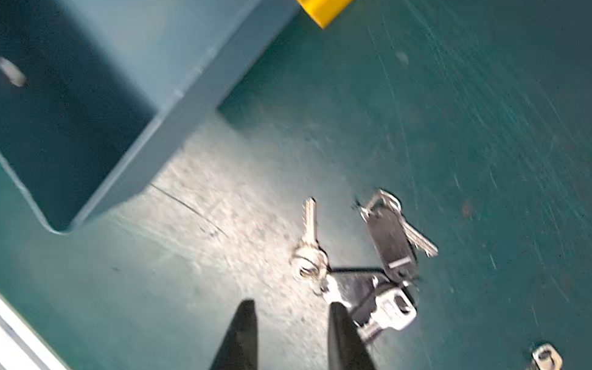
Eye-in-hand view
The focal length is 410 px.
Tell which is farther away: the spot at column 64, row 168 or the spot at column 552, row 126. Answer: spot at column 552, row 126
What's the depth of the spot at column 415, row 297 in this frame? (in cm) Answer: 29.4
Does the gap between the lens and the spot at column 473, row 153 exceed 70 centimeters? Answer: No.
